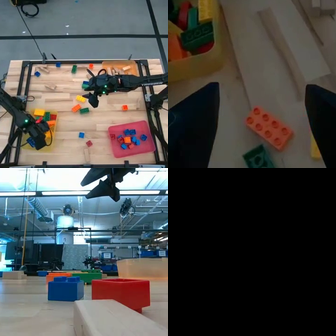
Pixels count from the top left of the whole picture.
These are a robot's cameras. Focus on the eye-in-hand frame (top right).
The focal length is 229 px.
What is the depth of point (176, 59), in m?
0.399
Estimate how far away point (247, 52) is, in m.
0.410
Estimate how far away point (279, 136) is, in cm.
30.1
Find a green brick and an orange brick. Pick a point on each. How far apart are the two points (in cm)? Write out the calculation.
Green brick: pixel (261, 161), depth ≈ 29.0 cm
Orange brick: pixel (268, 126), depth ≈ 31.1 cm
Offset in the image plane ≈ 3.9 cm
Depth offset = 31.1 - 29.0 = 2.1 cm
Total distance = √(offset in the image plane² + depth offset²) = √(3.9² + 2.1²) = 4.4 cm
